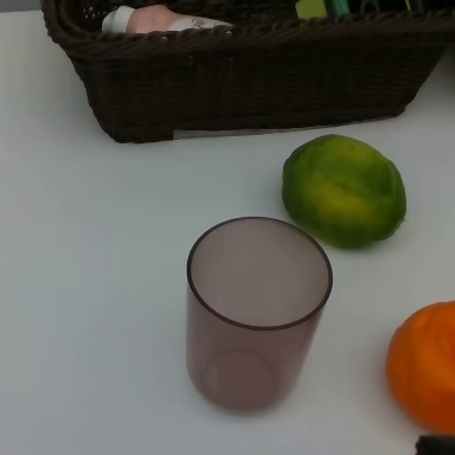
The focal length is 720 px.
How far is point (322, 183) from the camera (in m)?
0.436
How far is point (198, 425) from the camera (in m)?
0.384
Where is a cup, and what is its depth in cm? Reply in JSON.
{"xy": [260, 273], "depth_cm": 35.9}
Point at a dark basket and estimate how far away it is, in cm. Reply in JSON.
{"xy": [277, 70], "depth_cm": 47.2}
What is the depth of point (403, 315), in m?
0.434
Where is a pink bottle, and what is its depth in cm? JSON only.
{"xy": [152, 18], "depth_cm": 51.3}
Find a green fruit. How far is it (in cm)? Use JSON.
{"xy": [344, 192], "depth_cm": 43.2}
